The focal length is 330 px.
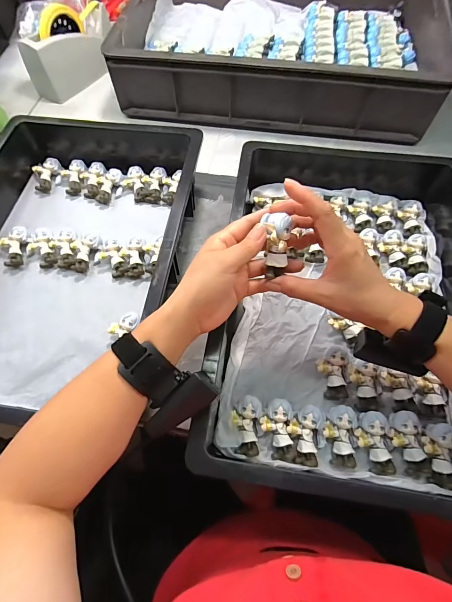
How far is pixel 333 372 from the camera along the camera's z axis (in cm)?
38.5

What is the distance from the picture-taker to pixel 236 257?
280mm

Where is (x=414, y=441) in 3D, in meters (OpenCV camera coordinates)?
(0.196, 0.147, 0.345)

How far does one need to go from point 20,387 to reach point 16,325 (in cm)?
8.4

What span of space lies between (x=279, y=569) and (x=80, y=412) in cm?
19.2

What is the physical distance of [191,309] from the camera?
0.889 ft

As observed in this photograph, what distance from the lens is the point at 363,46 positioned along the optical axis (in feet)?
1.995

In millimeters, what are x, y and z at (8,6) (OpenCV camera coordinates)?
(-462, -627, 693)

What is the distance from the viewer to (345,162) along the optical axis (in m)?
0.515

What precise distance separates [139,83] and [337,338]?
1.741ft

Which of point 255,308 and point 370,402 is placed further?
point 255,308

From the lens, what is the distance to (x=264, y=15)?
67.2cm

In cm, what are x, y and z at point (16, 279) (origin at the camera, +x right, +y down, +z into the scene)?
(-29.1, -2.9, 45.2)

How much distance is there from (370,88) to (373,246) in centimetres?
25.9

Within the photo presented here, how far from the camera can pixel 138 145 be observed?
55.5 cm

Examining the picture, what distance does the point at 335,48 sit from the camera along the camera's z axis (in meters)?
0.610

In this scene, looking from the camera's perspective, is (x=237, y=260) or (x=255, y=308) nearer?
(x=237, y=260)

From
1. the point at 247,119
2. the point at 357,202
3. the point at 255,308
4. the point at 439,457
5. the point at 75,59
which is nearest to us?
the point at 439,457

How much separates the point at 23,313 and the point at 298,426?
373 millimetres

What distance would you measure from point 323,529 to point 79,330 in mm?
413

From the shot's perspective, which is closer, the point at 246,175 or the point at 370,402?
the point at 370,402

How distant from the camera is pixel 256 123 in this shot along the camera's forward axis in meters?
0.600

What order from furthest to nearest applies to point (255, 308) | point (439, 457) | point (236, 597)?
point (255, 308) > point (439, 457) > point (236, 597)
